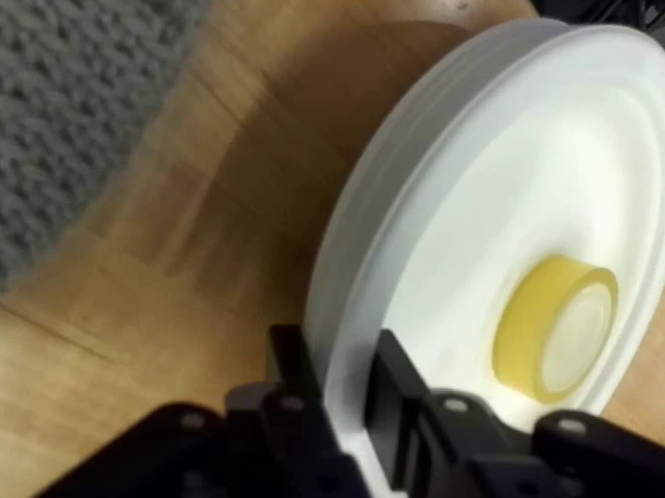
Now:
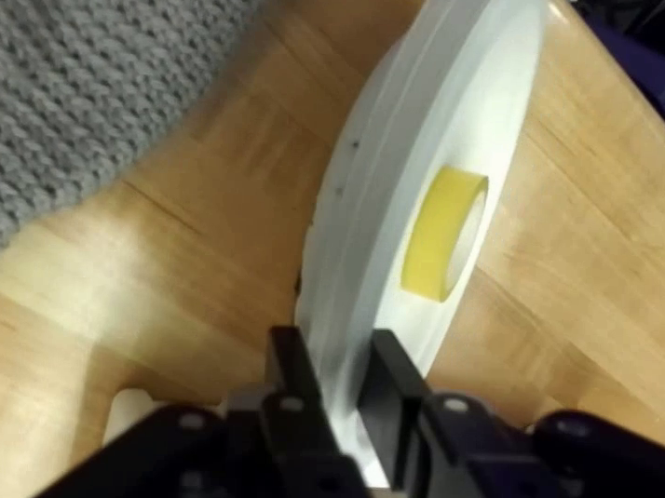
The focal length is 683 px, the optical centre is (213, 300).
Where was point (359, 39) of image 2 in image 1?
[312, 87]
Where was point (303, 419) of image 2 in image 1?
on the gripper
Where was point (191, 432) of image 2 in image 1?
on the gripper
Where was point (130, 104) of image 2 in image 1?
out of view
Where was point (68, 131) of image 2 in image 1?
out of view
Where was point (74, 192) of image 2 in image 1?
out of view
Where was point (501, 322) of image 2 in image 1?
hidden
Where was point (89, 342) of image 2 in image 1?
out of view
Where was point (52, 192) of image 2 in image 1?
out of view
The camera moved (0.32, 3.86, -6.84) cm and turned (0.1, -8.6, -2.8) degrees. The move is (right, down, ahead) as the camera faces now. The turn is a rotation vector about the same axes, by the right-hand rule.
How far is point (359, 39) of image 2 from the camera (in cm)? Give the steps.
In image 1: (312, 87)
Lens distortion: small
Corrected for the turn = (312, 87) rotated by (-0.1, 8.6, 2.8) degrees = (431, 89)
Shift in x = 431 - 359 = 72 px
Pixels from centre = 431 - 213 = 218 px
Depth = (focal length * move right - pixels from centre * move ahead) / shift = (683 * 0.32 - 218 * (-6.84)) / 72 = (218.56 - (-1491.12)) / 72 = 1709.68 / 72 = 23.7 cm
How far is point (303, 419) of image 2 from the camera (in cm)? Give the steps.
In image 1: it moves with the camera, so can't triangulate
Estimated depth ~ 12.2 cm
